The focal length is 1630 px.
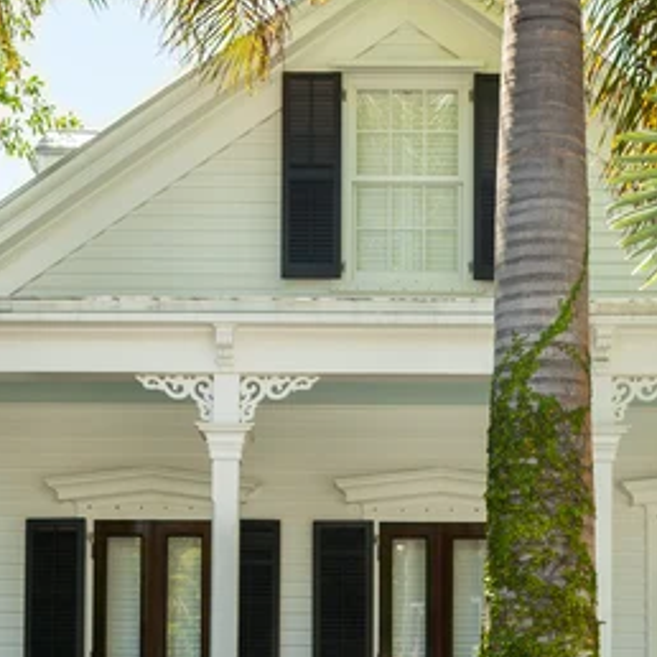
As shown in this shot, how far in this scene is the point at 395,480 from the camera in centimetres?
1266

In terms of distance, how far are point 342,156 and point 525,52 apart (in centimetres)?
463

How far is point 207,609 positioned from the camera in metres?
12.7

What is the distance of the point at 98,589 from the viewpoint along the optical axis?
12.8m

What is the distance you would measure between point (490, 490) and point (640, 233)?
168cm

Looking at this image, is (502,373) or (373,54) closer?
(502,373)

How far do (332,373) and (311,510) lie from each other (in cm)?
255

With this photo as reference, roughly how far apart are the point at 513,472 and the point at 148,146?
223 inches

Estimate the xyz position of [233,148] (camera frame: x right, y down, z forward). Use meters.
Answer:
(-0.73, -1.37, 12.79)

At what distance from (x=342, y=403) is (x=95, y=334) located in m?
2.53

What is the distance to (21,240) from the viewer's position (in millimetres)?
12457

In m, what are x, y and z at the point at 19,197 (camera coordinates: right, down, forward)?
(-2.29, -0.96, 12.31)

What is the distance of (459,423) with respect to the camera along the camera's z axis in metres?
12.8

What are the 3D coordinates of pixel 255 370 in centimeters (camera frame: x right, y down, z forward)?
(-46, 27, 1046)

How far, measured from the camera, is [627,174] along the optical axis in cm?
927

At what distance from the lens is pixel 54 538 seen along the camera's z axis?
12689 mm

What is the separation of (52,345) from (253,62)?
8.71 ft

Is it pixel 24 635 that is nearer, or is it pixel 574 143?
pixel 574 143

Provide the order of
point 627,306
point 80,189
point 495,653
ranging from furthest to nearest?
point 80,189, point 627,306, point 495,653

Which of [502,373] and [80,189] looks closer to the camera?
[502,373]

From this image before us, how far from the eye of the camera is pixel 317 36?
12871 millimetres

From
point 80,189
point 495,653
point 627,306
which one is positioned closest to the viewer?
point 495,653

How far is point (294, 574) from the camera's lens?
12720mm
